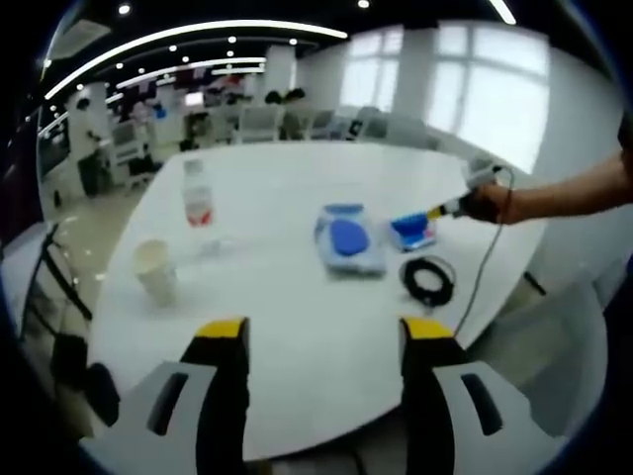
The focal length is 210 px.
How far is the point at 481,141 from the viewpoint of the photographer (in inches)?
67.45

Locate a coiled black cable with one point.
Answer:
(428, 280)

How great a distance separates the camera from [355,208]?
49.3 cm

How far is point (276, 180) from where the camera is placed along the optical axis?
63.2cm

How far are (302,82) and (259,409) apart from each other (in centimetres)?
701.9

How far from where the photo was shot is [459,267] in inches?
15.42

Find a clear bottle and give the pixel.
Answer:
(198,206)

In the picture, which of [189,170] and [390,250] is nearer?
[189,170]

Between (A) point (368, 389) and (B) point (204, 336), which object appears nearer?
(B) point (204, 336)

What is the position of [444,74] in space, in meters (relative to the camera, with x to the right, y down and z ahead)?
(1.564, -2.053, 1.786)

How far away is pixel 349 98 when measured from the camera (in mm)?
3693

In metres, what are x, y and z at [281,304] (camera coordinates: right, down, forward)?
(-0.061, 0.102, 0.289)

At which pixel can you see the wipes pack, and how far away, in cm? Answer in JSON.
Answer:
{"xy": [348, 240], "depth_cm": 41.1}

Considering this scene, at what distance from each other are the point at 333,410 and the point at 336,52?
5582 millimetres

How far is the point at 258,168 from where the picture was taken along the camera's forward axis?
70.8 centimetres

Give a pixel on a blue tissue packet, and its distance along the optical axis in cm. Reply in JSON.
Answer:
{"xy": [410, 232], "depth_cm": 45.0}

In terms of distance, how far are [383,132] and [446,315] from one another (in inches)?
95.60

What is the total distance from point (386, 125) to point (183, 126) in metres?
3.936

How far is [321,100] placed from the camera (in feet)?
14.965

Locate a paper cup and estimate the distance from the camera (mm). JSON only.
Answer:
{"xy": [156, 269], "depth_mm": 209}

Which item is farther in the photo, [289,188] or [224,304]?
[289,188]

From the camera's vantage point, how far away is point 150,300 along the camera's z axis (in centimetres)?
24.0

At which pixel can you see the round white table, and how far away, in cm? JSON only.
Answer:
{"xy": [297, 327], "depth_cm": 26.1}
